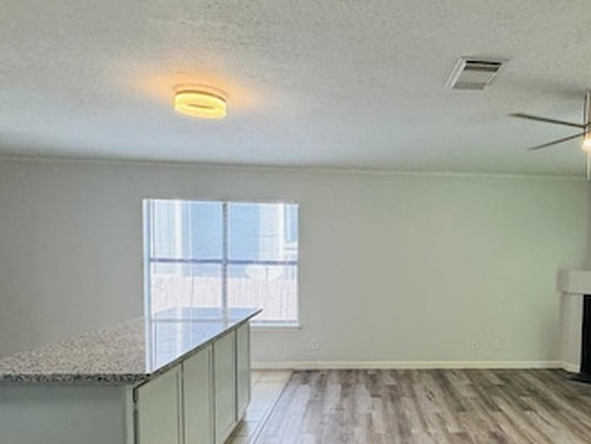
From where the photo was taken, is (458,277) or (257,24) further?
(458,277)

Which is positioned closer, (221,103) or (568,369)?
(221,103)

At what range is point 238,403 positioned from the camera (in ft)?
12.1

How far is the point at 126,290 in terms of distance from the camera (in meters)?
6.06

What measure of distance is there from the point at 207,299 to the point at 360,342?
2026 mm

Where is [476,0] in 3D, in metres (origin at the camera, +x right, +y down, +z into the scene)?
(0.77, -0.91, 1.89)

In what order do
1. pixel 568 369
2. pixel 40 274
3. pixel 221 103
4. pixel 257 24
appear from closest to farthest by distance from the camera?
1. pixel 257 24
2. pixel 221 103
3. pixel 568 369
4. pixel 40 274

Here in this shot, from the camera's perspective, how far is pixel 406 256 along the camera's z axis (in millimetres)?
5647

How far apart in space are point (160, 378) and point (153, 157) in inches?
153

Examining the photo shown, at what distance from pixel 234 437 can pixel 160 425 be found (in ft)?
4.86

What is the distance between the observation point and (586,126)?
2.72 metres

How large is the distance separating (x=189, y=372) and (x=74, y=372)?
2.41 feet

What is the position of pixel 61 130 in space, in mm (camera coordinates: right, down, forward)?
(-1986, -751, 4779)

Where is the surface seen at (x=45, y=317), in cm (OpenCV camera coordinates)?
(-290, 123, 615)

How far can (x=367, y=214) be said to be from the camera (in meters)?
5.76

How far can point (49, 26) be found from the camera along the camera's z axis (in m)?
2.60

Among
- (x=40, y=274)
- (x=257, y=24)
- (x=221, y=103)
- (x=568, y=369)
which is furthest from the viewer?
(x=40, y=274)

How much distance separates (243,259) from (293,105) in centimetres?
293

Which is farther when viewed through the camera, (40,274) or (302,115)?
(40,274)

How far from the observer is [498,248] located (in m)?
5.48

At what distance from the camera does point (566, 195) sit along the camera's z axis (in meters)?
5.39

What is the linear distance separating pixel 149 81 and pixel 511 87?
228cm

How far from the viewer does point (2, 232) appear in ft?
20.6
